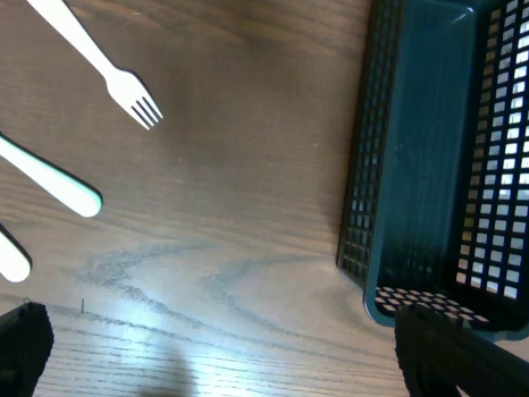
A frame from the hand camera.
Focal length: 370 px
Operator: Hey, is the black basket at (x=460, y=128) within 0.2 m of your fingertips right now?
Robot: No.
